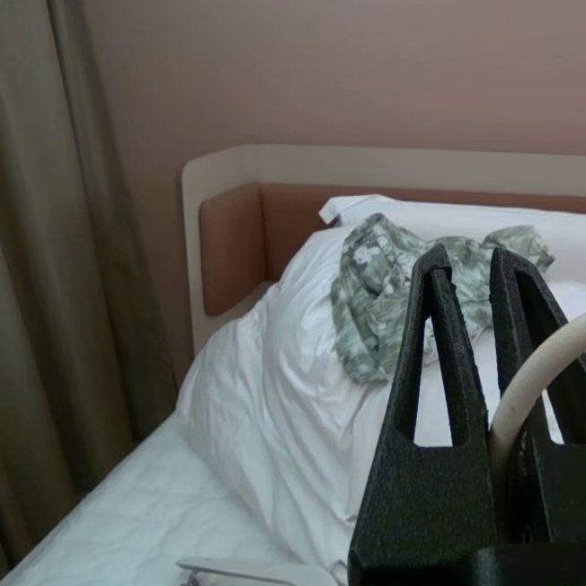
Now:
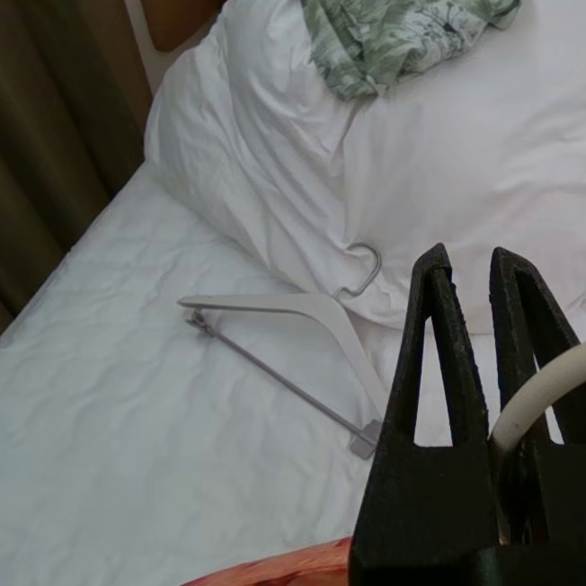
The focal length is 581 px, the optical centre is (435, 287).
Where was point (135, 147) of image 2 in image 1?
[169, 400]
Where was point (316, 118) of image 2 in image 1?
[332, 397]
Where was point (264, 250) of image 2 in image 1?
[269, 513]
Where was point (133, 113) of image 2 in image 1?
[173, 361]
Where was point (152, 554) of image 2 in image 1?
out of view
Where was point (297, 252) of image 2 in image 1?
[299, 518]
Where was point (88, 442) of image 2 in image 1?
out of view
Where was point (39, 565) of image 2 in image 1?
out of view
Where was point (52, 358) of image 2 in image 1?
out of view
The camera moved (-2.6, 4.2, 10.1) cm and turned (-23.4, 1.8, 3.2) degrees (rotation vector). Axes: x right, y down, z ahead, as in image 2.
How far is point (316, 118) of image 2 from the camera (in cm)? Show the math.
Match in image 1: (332, 397)
Lens distortion: small
Corrected for the turn = (332, 397) rotated by (23.4, -1.8, -3.2) degrees = (312, 163)
Disparity in y = 163 - 118 = 45 px
Pixels from centre = 163 - 287 = -124 px
Depth = (focal length * move down - pixels from centre * move ahead) / disparity = (581 * 4.2 - (-124) * 10.1) / 45 = (2440.2 - (-1252.4)) / 45 = 3692.6 / 45 = 82.1 cm
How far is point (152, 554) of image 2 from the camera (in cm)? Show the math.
Match in image 1: out of view, so can't triangulate
Depth by eye: about 65.1 cm
